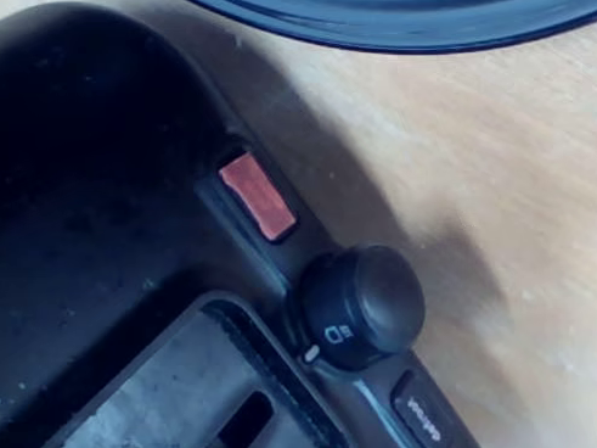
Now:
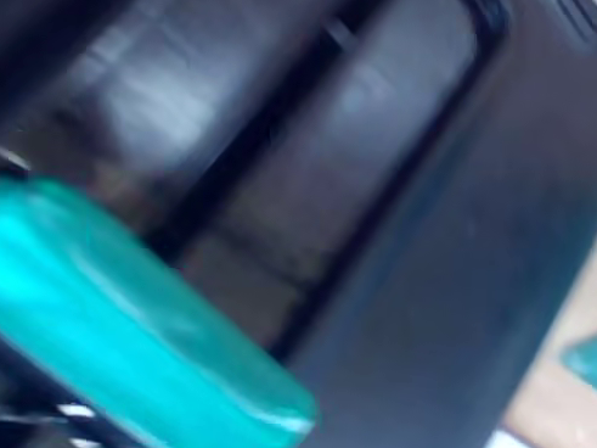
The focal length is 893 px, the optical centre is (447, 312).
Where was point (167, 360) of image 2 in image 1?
out of view
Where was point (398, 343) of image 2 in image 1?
out of view
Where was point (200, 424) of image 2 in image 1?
out of view
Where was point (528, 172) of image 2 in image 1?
out of view
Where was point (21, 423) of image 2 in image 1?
out of view
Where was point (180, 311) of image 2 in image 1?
out of view
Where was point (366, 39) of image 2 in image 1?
out of view
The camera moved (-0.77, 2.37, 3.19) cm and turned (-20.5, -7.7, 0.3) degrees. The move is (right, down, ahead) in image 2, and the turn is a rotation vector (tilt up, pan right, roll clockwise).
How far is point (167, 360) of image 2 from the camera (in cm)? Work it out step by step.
Match in image 1: out of view, so can't triangulate
Estimated depth ≈ 14.9 cm
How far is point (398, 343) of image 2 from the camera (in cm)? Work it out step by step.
Match in image 1: out of view, so can't triangulate
Estimated depth ≈ 21.5 cm
